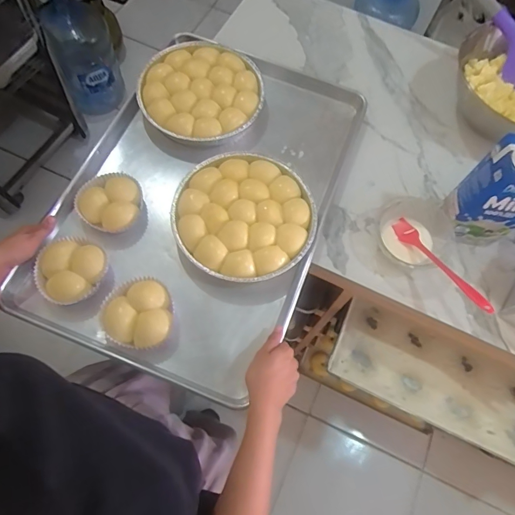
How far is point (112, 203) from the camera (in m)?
0.600
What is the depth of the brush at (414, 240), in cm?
59.0
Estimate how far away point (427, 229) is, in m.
0.605
